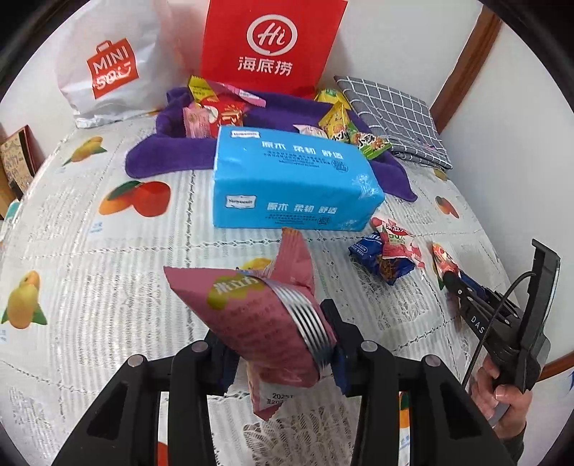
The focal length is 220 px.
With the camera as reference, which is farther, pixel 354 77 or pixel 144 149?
pixel 354 77

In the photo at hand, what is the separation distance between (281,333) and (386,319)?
14.3 cm

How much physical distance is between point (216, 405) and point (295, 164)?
18.7 centimetres

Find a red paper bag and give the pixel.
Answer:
[269,43]

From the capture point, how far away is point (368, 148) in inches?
10.50

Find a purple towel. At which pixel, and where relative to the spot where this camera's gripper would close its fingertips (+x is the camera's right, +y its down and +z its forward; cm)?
[191, 154], offset (-9.8, -13.7, 7.8)

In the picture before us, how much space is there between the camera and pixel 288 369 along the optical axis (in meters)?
0.080

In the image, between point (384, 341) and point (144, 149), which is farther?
point (144, 149)

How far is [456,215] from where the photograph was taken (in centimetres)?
32.8

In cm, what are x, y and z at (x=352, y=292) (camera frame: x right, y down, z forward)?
(6.1, 3.9, 18.4)

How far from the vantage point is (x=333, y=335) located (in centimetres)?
8.5

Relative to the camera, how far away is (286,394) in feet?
0.287

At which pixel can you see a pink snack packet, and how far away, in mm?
[251, 308], 68 mm

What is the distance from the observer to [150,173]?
0.664 ft

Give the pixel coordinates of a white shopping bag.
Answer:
(111, 68)

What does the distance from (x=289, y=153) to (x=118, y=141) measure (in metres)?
0.266

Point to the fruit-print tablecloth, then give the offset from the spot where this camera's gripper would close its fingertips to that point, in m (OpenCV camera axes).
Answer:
(108, 269), offset (-0.145, -0.018, 0.011)

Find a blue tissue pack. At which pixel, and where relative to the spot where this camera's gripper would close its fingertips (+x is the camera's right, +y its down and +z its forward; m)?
(287, 179), offset (0.004, -0.087, 0.030)

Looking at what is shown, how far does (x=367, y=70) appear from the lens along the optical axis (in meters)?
0.393

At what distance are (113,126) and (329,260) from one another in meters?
0.401

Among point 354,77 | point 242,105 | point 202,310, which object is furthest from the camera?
point 354,77

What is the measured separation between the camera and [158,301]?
0.463 feet

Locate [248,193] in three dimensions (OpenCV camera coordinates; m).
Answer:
(-0.026, -0.042, 0.163)
